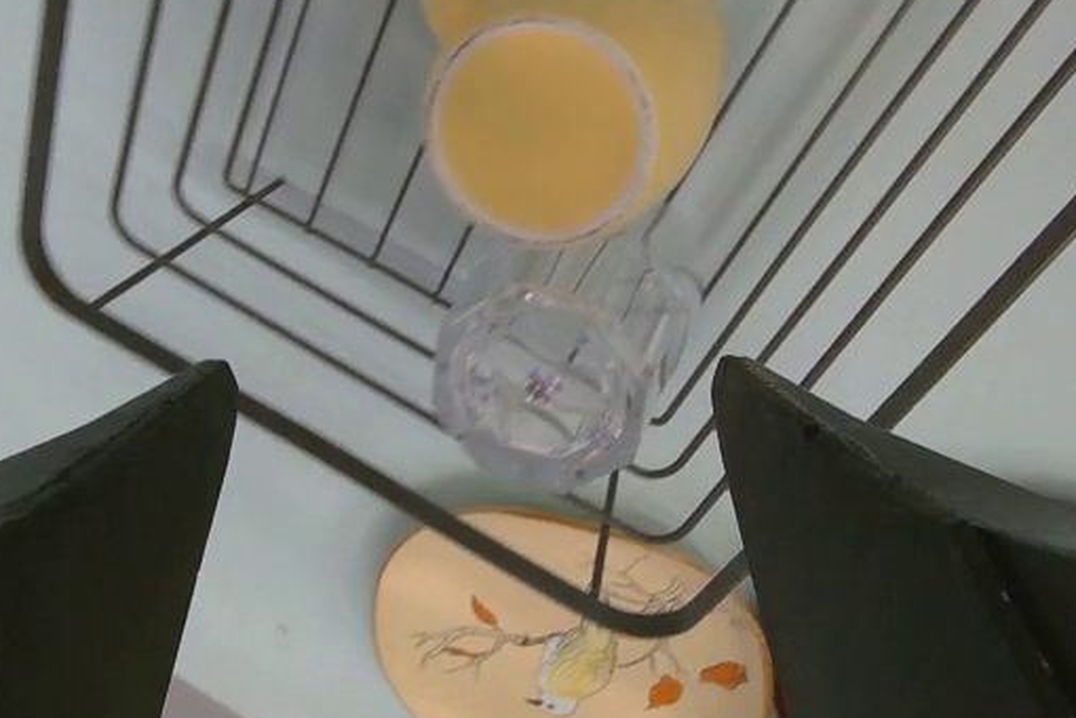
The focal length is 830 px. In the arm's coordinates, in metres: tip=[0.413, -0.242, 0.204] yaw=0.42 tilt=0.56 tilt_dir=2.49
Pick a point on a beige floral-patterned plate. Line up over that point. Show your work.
Beige floral-patterned plate: pixel (539, 695)
Where the gripper would land: (548, 254)
Gap right in the image ≈ -0.026 m
Gap up in the image ≈ -0.308 m
Image right, in the arm's axes = (cos(yaw), sin(yaw)) = (cos(0.42), sin(0.42)) = (0.913, 0.408)
Image up, in the arm's axes = (-sin(yaw), cos(yaw)) = (-0.408, 0.913)
Move = gap right × image right + gap up × image up = -0.026 × (0.913, 0.408) + (-0.308) × (-0.408, 0.913) = (0.102, -0.292) m
Target = tip + move = (0.413, -0.242) + (0.102, -0.292) = (0.515, -0.534) m
Length of the move = √(0.102² + (-0.292)²) = 0.309 m
Lined up before moving (within 0.02 m)? 0.309 ≥ 0.02, so no
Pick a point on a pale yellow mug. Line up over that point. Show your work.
Pale yellow mug: pixel (574, 83)
Where the gripper would land: (548, 254)
Gap right in the image ≈ 0.006 m
Gap up in the image ≈ 0.042 m
Image right, in the arm's axes = (cos(yaw), sin(yaw)) = (cos(0.42), sin(0.42)) = (0.913, 0.408)
Image up, in the arm's axes = (-sin(yaw), cos(yaw)) = (-0.408, 0.913)
Move = gap right × image right + gap up × image up = 0.006 × (0.913, 0.408) + 0.042 × (-0.408, 0.913) = (-0.012, 0.041) m
Target = tip + move = (0.413, -0.242) + (-0.012, 0.041) = (0.401, -0.201) m
Length of the move = √((-0.012)² + 0.041²) = 0.043 m
Lined up before moving (within 0.02 m)? 0.043 ≥ 0.02, so no
